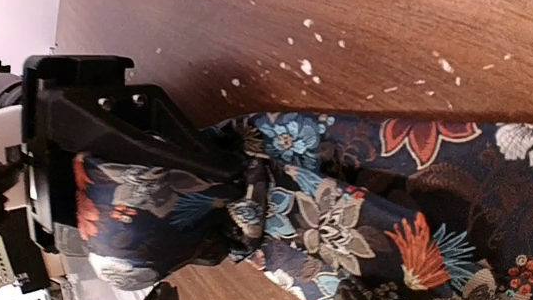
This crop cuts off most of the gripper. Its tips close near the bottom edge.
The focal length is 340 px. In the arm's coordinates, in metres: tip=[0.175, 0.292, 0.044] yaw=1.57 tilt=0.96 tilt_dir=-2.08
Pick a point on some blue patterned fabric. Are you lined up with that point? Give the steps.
Blue patterned fabric: pixel (439, 214)
Where the gripper would land if lowered straight down: (307, 275)
Offset right in the image ≈ 0.043 m
Offset up in the image ≈ 0.029 m
Image right, in the arm's axes = (cos(yaw), sin(yaw)) = (cos(1.57), sin(1.57)) = (0.001, 1.000)
Image up, in the arm's axes = (-sin(yaw), cos(yaw)) = (-1.000, 0.001)
Move = offset right × image right + offset up × image up = 0.043 × (0.001, 1.000) + 0.029 × (-1.000, 0.001) = (-0.029, 0.043) m
New position = tip + move = (0.175, 0.292) + (-0.029, 0.043) = (0.146, 0.335) m
Distance to move = √((-0.029)² + 0.043²) = 0.052 m
Lined up (within 0.02 m)? 0.052 ≥ 0.02, so no
